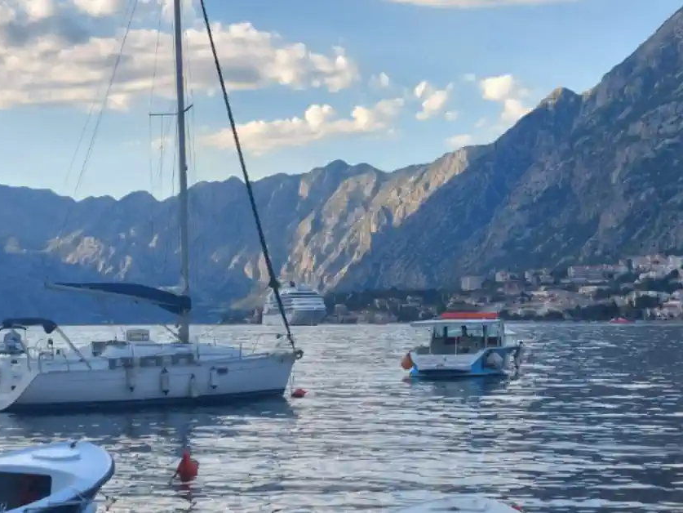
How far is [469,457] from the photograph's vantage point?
3513cm

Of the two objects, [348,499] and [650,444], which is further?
[650,444]

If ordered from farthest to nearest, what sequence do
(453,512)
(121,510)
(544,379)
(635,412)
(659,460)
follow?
(544,379), (635,412), (659,460), (121,510), (453,512)

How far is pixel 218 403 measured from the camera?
5404 centimetres

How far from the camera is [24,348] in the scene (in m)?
56.2

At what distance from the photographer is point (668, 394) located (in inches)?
2225

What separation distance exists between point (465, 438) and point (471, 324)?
35.1 metres

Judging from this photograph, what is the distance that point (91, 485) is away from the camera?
23483 mm

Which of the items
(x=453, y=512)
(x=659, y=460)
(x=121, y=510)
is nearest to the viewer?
(x=453, y=512)

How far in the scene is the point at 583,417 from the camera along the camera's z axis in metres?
46.8

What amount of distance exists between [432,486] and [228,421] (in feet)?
63.1

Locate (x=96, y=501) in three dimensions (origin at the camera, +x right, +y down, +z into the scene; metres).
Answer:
(-6.21, 6.20, 28.34)

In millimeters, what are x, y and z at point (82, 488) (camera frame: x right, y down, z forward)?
(-5365, 4816, 23169)

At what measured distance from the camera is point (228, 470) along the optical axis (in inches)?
1323

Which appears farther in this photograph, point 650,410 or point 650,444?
point 650,410

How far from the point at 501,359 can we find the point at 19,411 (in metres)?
34.2

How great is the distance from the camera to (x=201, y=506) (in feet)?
90.3

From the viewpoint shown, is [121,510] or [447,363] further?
[447,363]

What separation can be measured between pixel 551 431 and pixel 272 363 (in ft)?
60.0

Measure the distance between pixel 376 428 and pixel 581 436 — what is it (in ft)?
25.9

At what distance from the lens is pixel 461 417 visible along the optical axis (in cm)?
4805

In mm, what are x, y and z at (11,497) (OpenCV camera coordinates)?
(-7145, 5227, 24188)

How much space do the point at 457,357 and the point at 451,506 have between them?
174 feet
